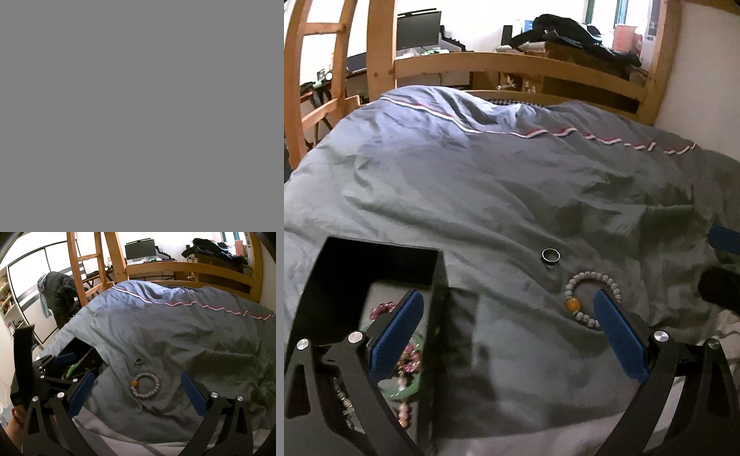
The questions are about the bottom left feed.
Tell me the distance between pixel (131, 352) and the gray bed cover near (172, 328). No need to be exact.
About 14 cm apart.
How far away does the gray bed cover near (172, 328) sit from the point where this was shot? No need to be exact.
That's 31 cm.
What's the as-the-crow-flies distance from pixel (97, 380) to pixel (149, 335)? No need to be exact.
My estimate is 19 cm.
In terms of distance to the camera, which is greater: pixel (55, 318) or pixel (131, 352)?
It's pixel (55, 318).
